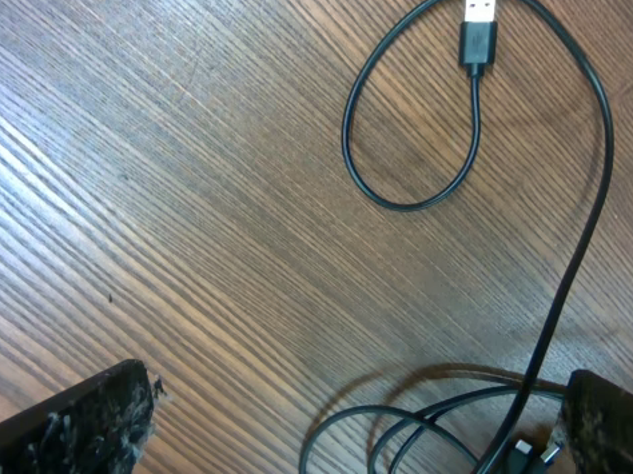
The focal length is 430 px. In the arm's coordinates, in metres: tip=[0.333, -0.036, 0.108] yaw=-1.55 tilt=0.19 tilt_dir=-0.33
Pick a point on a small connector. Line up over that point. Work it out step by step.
Small connector: pixel (478, 27)
Where the gripper would land: (344, 236)
Error right in the picture ≈ 0.057 m
Error up in the picture ≈ 0.094 m
Picture right, in the arm's axes = (cos(yaw), sin(yaw)) = (cos(-1.55), sin(-1.55)) = (0.021, -1.000)
Picture up, in the arm's axes = (-sin(yaw), cos(yaw)) = (1.000, 0.021)
Move = error right · picture right + error up · picture up = 0.057 · (0.021, -1.000) + 0.094 · (1.000, 0.021) = (0.095, -0.055) m
New position = tip + move = (0.333, -0.036) + (0.095, -0.055) = (0.428, -0.091) m
Length of the move = √(0.095² + (-0.055)²) = 0.110 m
Already lined up (within 0.02 m)? 0.110 ≥ 0.02, so no
